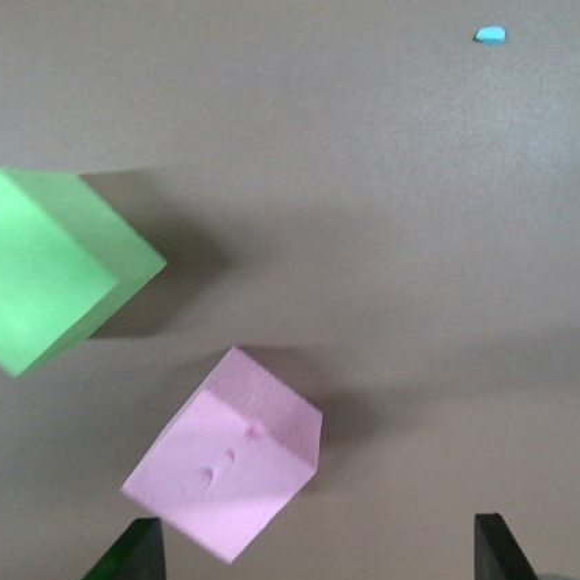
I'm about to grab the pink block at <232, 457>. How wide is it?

around 6.1 centimetres

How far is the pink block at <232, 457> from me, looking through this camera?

around 22.7 centimetres

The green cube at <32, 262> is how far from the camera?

around 19.9 centimetres

